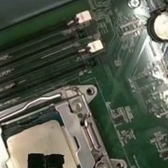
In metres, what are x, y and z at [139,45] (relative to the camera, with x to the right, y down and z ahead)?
(0.039, -0.028, 0.238)

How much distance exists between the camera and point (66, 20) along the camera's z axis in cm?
22.4

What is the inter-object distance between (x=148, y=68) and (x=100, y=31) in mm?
42

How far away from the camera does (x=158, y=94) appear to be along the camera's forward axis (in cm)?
24.3

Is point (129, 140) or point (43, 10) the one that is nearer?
point (43, 10)

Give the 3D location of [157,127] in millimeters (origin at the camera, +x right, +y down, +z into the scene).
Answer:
(50, 29, 245)

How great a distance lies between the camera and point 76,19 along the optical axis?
0.21 metres

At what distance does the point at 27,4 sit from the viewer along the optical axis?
173mm

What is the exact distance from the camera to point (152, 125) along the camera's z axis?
0.24 metres

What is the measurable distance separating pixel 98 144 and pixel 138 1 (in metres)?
0.10

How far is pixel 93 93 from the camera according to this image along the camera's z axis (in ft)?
0.78

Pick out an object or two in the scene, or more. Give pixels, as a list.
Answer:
- thin wire lever (43,98)

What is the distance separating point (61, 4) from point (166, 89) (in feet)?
0.31

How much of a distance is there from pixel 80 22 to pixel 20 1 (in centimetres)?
6.6

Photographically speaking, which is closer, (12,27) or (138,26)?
(12,27)

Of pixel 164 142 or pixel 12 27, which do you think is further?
pixel 164 142

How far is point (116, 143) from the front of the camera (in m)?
0.24

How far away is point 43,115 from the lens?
22.8 cm
